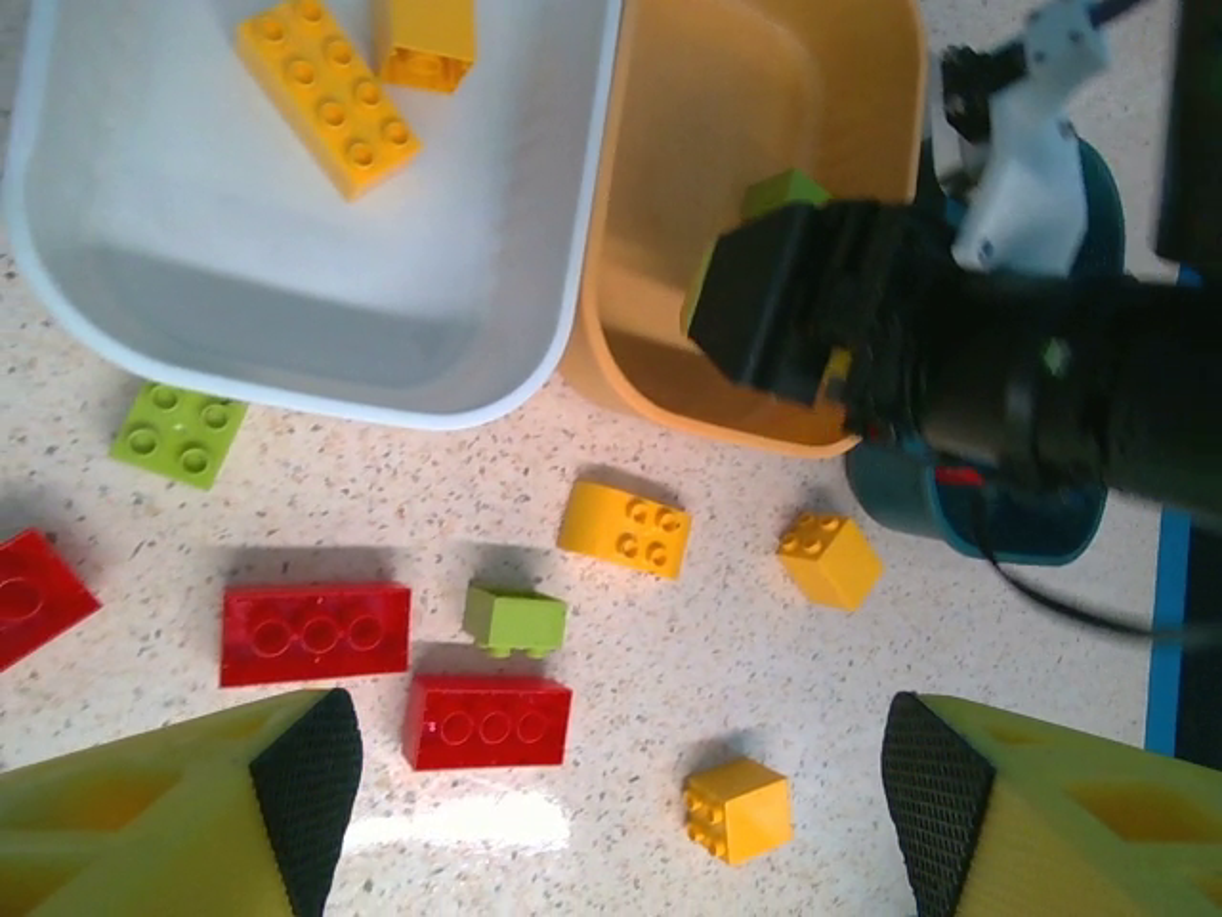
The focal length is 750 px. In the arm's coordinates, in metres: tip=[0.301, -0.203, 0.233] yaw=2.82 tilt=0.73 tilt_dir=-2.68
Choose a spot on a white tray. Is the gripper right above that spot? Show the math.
White tray: pixel (184, 237)
Going straight down, the gripper lands at: (318, 556)
Gap right in the picture ≈ -0.046 m
Gap up in the picture ≈ 0.114 m
Picture right, in the arm's axes = (cos(yaw), sin(yaw)) = (cos(2.82), sin(2.82)) = (-0.949, 0.316)
Picture up, in the arm's axes = (-sin(yaw), cos(yaw)) = (-0.316, -0.949)
Move = gap right * picture right + gap up * picture up = -0.046 * (-0.949, 0.316) + 0.114 * (-0.316, -0.949) = (0.008, -0.123) m
New position = tip + move = (0.301, -0.203) + (0.008, -0.123) = (0.309, -0.326) m
Length of the move = sqrt(0.008^2 + (-0.123)^2) = 0.123 m
Lined up (within 0.02 m)? 0.123 >= 0.02, so no
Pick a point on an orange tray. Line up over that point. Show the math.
Orange tray: pixel (736, 94)
Going straight down, the gripper lands at: (318, 556)
Gap right in the picture ≈ 0.198 m
Gap up in the picture ≈ 0.223 m
Picture right, in the arm's axes = (cos(yaw), sin(yaw)) = (cos(2.82), sin(2.82)) = (-0.949, 0.316)
Picture up, in the arm's axes = (-sin(yaw), cos(yaw)) = (-0.316, -0.949)
Move = gap right * picture right + gap up * picture up = 0.198 * (-0.949, 0.316) + 0.223 * (-0.316, -0.949) = (-0.258, -0.149) m
New position = tip + move = (0.301, -0.203) + (-0.258, -0.149) = (0.043, -0.352) m
Length of the move = sqrt((-0.258)^2 + (-0.149)^2) = 0.298 m
Already lined up (within 0.02 m)? 0.298 >= 0.02, so no
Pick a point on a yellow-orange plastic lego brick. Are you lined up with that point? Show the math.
Yellow-orange plastic lego brick: pixel (294, 48)
Going straight down, the gripper lands at: (318, 556)
Gap right in the picture ≈ -0.013 m
Gap up in the picture ≈ 0.180 m
Picture right, in the arm's axes = (cos(yaw), sin(yaw)) = (cos(2.82), sin(2.82)) = (-0.949, 0.316)
Picture up, in the arm's axes = (-sin(yaw), cos(yaw)) = (-0.316, -0.949)
Move = gap right * picture right + gap up * picture up = -0.013 * (-0.949, 0.316) + 0.180 * (-0.316, -0.949) = (-0.045, -0.175) m
New position = tip + move = (0.301, -0.203) + (-0.045, -0.175) = (0.256, -0.378) m
Length of the move = sqrt((-0.045)^2 + (-0.175)^2) = 0.181 m
Lined up (within 0.02 m)? 0.181 >= 0.02, so no
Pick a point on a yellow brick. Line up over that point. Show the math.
Yellow brick: pixel (829, 558)
Going straight down, the gripper lands at: (318, 556)
Gap right in the picture ≈ 0.236 m
Gap up in the picture ≈ -0.012 m
Picture right, in the arm's axes = (cos(yaw), sin(yaw)) = (cos(2.82), sin(2.82)) = (-0.949, 0.316)
Picture up, in the arm's axes = (-sin(yaw), cos(yaw)) = (-0.316, -0.949)
Move = gap right * picture right + gap up * picture up = 0.236 * (-0.949, 0.316) + (-0.012) * (-0.316, -0.949) = (-0.220, 0.086) m
New position = tip + move = (0.301, -0.203) + (-0.220, 0.086) = (0.081, -0.117) m
Length of the move = sqrt((-0.220)^2 + 0.086^2) = 0.236 m
Already lined up (within 0.02 m)? 0.236 >= 0.02, so no
